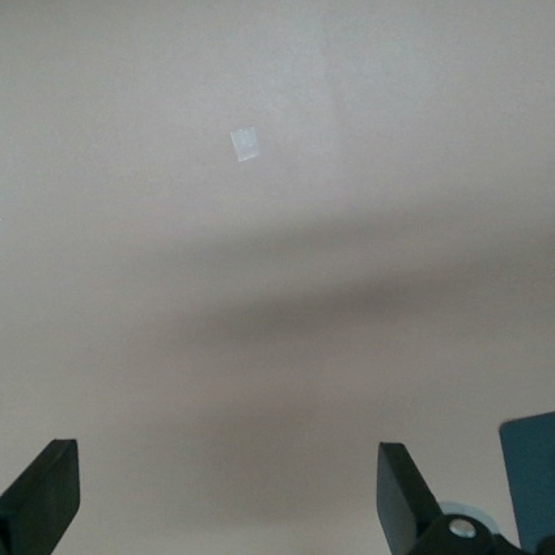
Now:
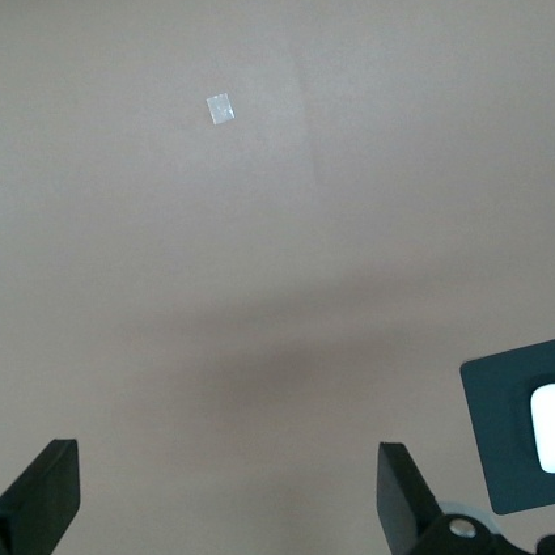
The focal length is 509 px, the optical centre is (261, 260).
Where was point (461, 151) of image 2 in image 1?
[515, 197]
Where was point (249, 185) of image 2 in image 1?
[276, 227]
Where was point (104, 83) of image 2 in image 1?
[115, 110]
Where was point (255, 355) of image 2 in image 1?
[278, 407]
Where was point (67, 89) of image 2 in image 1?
[74, 117]
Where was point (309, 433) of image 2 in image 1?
[333, 489]
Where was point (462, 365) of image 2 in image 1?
[502, 425]
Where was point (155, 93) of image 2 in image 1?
[172, 124]
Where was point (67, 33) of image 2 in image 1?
[74, 53]
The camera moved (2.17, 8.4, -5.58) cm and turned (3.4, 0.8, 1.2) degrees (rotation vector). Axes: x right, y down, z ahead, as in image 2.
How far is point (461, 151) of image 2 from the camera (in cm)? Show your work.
In image 1: (515, 197)
Lens distortion: small
Without the rotation = (515, 197) rotated by (-3.4, -0.8, -1.2) degrees = (504, 223)
Shift in y = 223 − 151 = 72 px
Pixels from centre = 223 − 260 = -37 px
Depth = (focal length × move down − pixels from centre × move ahead) ÷ shift = (509 × 8.4 − (-37) × (-5.58)) ÷ 72 = (4275.6 − 206.46) ÷ 72 = 4069.14 ÷ 72 = 56.5 cm
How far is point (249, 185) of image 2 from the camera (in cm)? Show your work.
In image 1: (276, 227)
Lens distortion: small
Without the rotation = (276, 227) rotated by (-3.4, -0.8, -1.2) degrees = (268, 257)
Shift in y = 257 − 185 = 72 px
Pixels from centre = 257 − 260 = -3 px
Depth = (focal length × move down − pixels from centre × move ahead) ÷ shift = (509 × 8.4 − (-3) × (-5.58)) ÷ 72 = (4275.6 − 16.74) ÷ 72 = 4258.86 ÷ 72 = 59.2 cm
